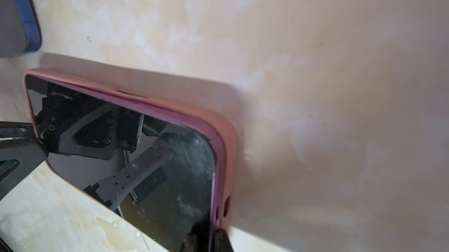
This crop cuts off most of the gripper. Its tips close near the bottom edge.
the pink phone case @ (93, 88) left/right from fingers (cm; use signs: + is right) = -5.4
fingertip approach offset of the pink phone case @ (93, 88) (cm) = 3.9
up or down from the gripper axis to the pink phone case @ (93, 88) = up
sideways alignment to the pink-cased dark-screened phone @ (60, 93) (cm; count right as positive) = -7.9
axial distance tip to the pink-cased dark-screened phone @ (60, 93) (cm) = 5.1
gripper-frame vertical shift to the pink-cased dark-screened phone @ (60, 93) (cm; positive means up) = 4.7
